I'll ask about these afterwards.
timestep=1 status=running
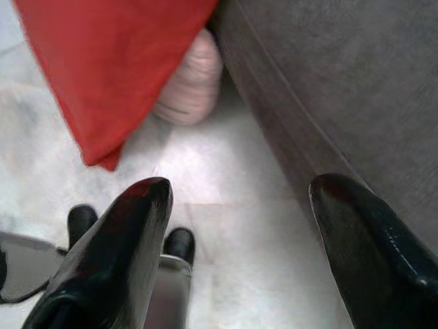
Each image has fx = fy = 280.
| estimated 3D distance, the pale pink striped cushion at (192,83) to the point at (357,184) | 38 cm |
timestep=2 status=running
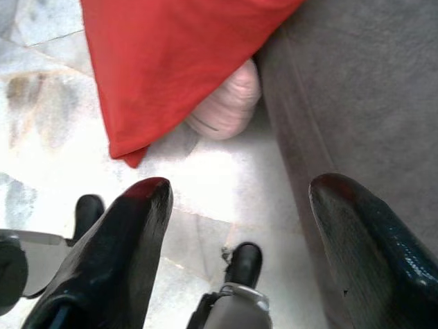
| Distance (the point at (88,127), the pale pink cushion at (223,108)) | 42 cm |
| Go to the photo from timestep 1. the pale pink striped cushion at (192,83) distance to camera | 43 cm |
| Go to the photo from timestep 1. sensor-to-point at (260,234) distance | 62 cm |
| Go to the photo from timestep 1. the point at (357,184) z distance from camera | 9 cm |
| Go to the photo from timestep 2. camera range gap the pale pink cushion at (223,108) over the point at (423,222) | 23 cm |
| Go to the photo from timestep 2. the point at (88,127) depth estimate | 68 cm |
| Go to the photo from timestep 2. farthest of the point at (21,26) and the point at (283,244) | the point at (21,26) |
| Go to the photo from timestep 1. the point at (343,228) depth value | 8 cm |
